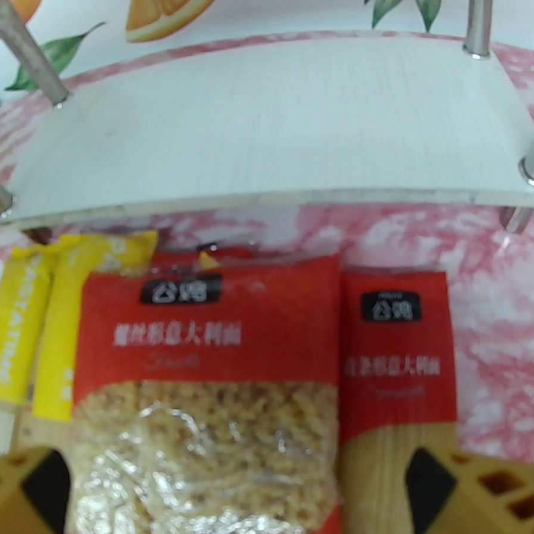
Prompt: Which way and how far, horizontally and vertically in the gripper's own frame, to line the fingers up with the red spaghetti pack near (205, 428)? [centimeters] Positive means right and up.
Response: -1.9, -6.9

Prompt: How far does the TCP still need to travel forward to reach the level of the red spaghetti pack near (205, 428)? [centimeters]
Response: 8.2

